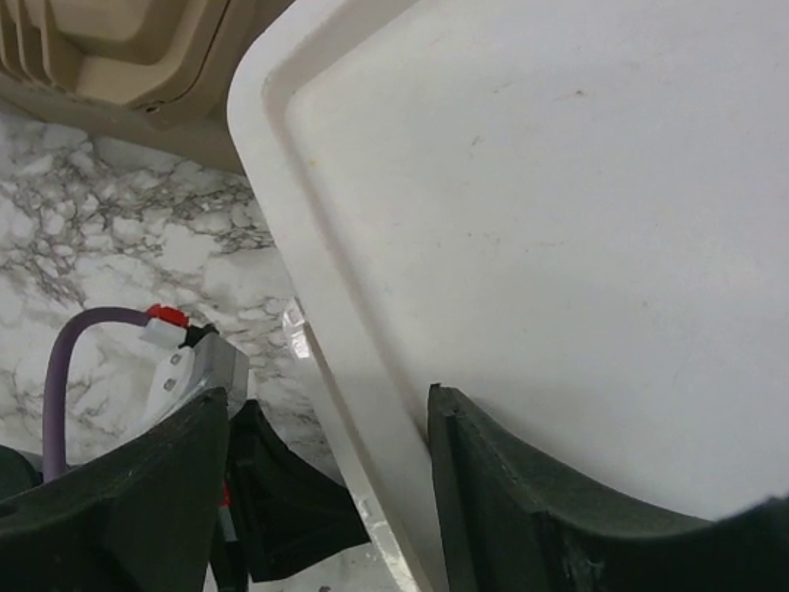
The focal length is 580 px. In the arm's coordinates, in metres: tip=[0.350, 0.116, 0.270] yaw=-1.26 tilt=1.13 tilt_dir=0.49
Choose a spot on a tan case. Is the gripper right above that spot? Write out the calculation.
Tan case: at (128, 54)
Where the gripper would land: (334, 403)
Error right in the image: about -0.129 m
Error up in the image: about 0.182 m
Image right, in the arm's axes = (cos(yaw), sin(yaw)) = (cos(-1.26), sin(-1.26)) = (0.306, -0.952)
Image up, in the arm's axes = (-sin(yaw), cos(yaw)) = (0.952, 0.306)
Move = error right * image right + error up * image up = -0.129 * (0.306, -0.952) + 0.182 * (0.952, 0.306) = (0.134, 0.178) m
Goal = tip + move = (0.350, 0.116) + (0.134, 0.178) = (0.484, 0.294) m
Distance to move = sqrt(0.134^2 + 0.178^2) = 0.223 m
Lined up (within 0.02 m)? 0.223 >= 0.02, so no
